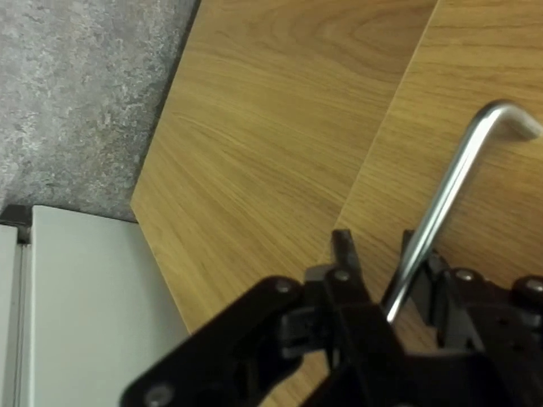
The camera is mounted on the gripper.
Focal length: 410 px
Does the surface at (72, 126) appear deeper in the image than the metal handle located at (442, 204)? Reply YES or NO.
YES
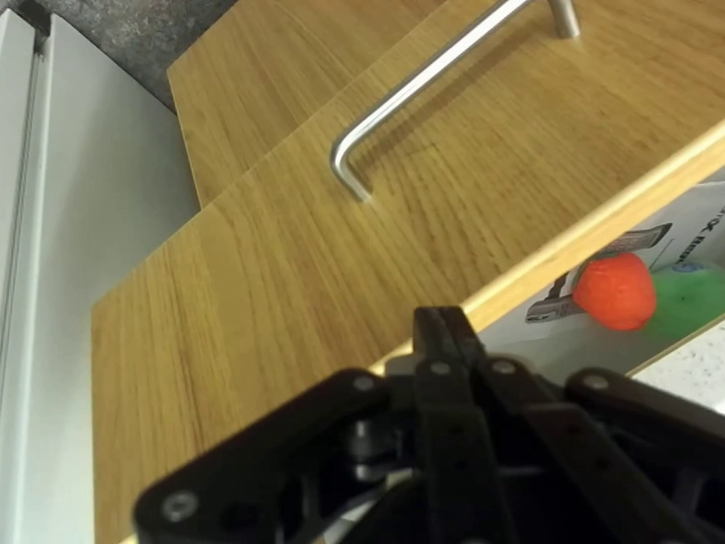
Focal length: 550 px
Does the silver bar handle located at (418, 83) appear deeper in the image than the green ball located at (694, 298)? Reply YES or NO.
NO
